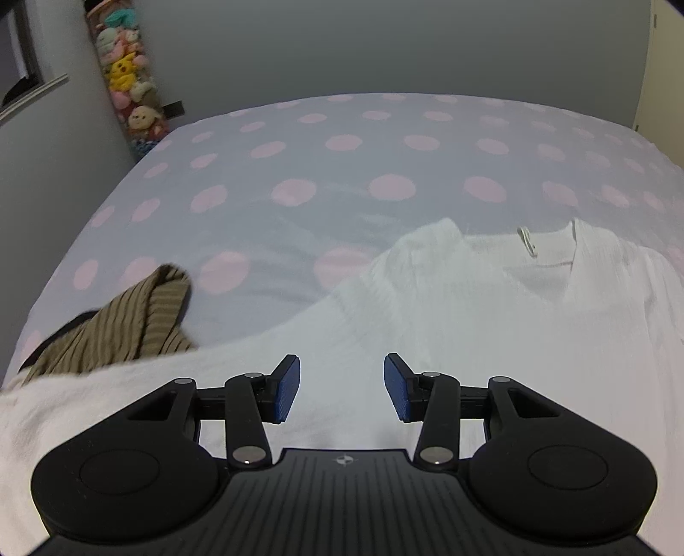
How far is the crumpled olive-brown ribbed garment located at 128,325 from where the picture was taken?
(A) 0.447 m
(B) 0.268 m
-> (B)
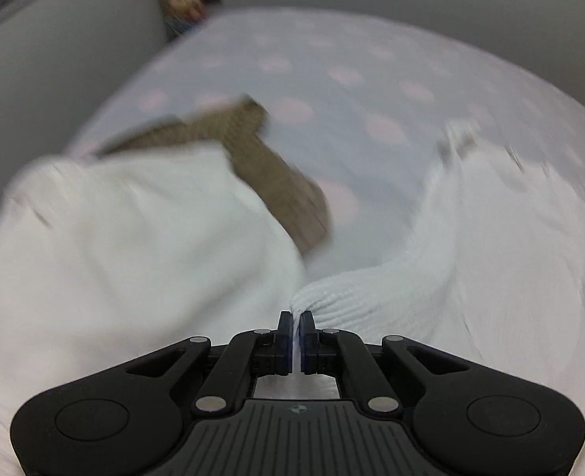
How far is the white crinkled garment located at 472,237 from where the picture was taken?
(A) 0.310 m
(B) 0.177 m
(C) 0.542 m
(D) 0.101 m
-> (A)
